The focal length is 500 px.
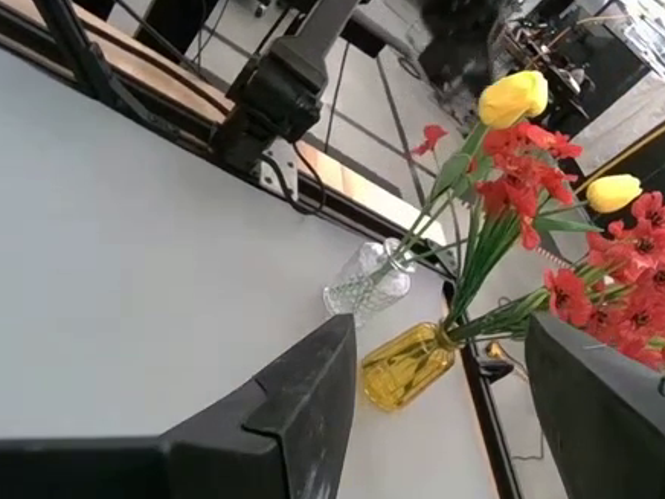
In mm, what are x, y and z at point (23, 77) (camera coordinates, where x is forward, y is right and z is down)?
(489, -279, -157)

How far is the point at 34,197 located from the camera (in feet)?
1.379

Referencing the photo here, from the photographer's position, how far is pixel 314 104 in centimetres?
53.3

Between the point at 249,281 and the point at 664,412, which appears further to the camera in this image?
the point at 249,281

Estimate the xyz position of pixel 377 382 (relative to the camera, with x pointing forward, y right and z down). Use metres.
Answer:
(0.505, 0.047, 0.136)

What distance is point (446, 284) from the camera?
0.751 metres

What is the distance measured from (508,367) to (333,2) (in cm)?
51.4

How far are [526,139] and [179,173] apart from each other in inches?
13.78

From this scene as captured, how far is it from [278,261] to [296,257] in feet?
0.095

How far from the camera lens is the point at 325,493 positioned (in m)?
0.079

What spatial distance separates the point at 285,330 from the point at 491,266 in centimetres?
20.9

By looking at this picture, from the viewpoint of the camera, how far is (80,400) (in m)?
0.349

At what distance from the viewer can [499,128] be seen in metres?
0.404

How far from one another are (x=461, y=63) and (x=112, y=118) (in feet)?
1.154

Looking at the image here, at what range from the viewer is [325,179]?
0.694 meters

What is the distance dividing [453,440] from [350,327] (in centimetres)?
51.1

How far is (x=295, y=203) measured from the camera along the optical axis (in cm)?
61.7

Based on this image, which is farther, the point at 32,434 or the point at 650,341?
the point at 32,434

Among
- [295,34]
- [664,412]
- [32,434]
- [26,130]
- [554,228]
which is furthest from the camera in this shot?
[295,34]

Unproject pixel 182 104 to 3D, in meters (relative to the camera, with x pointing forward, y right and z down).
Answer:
(0.577, -0.164, -0.161)

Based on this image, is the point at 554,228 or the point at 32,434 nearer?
the point at 32,434

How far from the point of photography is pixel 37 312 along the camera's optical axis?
368mm

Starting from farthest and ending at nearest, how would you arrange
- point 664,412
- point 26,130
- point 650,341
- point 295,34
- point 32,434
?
point 295,34
point 26,130
point 32,434
point 650,341
point 664,412
